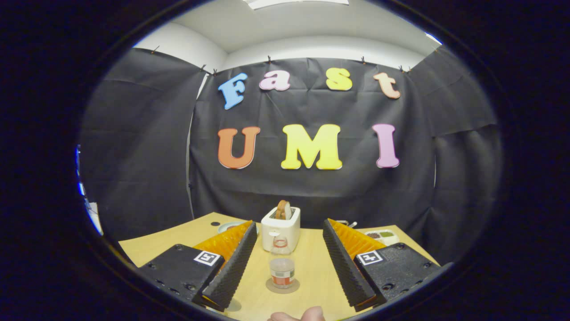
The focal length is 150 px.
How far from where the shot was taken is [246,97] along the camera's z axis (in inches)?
38.48

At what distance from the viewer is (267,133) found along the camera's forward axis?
2.897 feet

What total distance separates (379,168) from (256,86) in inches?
42.90

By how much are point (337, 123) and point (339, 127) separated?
0.114ft

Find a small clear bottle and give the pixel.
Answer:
[281, 266]

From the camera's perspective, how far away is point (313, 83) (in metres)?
0.87

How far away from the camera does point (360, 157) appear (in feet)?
2.39

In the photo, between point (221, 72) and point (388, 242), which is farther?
point (221, 72)

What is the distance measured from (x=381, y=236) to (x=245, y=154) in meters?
0.93

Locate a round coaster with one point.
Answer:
(272, 288)

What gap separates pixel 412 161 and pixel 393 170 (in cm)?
16.4

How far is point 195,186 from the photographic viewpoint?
3.242ft

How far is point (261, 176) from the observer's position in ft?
2.78

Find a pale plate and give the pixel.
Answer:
(226, 226)

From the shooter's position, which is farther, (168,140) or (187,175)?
(187,175)

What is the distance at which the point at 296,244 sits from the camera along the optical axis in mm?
505

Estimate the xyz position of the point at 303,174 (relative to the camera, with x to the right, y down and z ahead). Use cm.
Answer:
(7.6, 5.3, 79.4)

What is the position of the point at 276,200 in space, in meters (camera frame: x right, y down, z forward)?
(-0.073, 0.226, 0.808)

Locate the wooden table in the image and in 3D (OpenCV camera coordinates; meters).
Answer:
(311, 267), at (0.075, 0.381, 0.363)

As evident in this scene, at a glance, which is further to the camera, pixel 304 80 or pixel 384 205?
pixel 304 80

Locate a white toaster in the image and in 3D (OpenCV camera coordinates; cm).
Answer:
[280, 229], at (-2.8, 24.3, 44.3)

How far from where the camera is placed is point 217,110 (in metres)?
1.03
